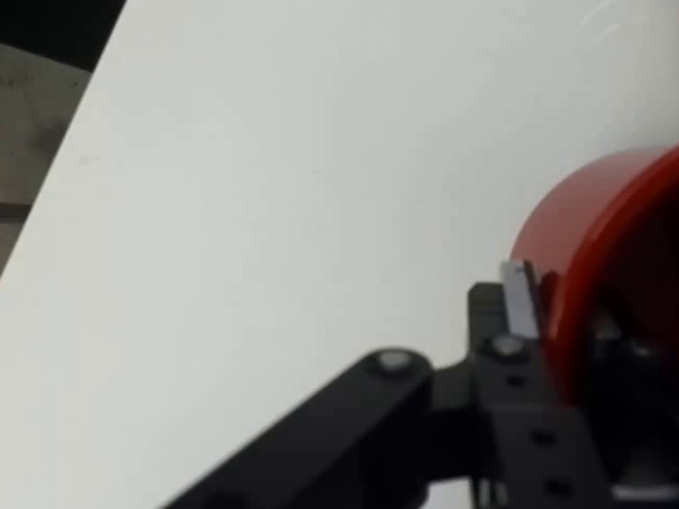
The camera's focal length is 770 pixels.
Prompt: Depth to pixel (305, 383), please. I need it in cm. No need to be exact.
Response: 25

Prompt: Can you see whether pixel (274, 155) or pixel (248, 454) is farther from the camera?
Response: pixel (274, 155)

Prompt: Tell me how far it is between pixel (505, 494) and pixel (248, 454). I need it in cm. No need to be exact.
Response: 3

